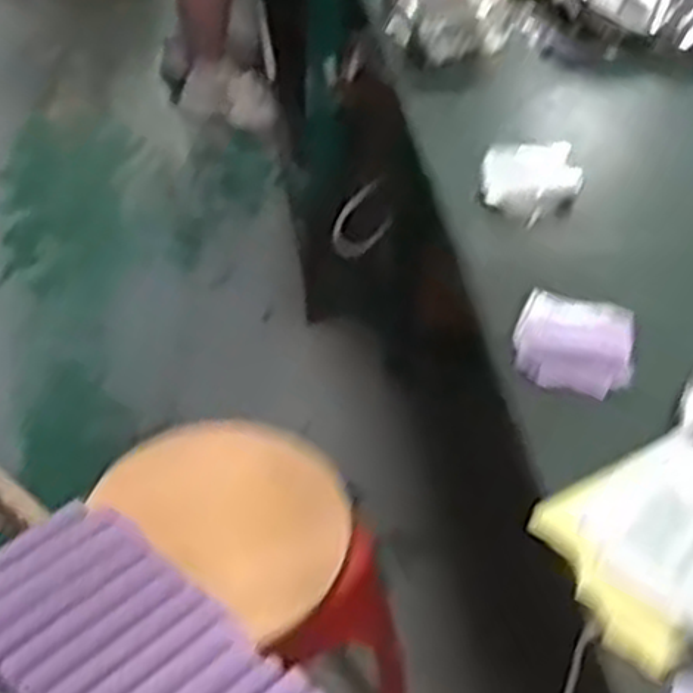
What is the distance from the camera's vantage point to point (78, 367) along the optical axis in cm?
197.9

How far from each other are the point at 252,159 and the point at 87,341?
1.844 ft

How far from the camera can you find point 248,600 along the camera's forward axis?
1123mm

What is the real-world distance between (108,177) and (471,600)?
1.234m

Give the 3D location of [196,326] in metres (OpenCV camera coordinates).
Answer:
(-0.276, -0.039, 2.064)

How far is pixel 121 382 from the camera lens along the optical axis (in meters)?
1.975

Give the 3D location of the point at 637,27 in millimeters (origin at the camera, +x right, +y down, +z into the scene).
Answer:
(372, -410, 1335)

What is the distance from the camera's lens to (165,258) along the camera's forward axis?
216.4 cm

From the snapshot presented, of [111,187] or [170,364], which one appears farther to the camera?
[111,187]

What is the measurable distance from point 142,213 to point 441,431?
0.867 metres

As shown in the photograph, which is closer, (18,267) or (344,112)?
(344,112)

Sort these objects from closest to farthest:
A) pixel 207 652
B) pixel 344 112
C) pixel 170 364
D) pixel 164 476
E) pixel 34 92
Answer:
1. pixel 207 652
2. pixel 164 476
3. pixel 344 112
4. pixel 170 364
5. pixel 34 92

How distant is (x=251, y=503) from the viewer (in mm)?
1212

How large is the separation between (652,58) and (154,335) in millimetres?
1087

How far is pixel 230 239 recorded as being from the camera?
2.202 m

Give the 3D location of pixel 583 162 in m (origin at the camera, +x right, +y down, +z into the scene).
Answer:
(0.278, -0.217, 1.244)

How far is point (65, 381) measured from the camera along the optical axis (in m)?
1.956

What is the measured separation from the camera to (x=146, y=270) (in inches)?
84.51

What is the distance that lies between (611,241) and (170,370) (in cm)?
103.8

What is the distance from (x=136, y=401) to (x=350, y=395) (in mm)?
383

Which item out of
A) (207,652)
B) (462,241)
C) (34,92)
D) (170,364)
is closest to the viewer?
(207,652)

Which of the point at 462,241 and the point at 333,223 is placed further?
the point at 333,223

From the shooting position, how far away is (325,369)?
190.4cm
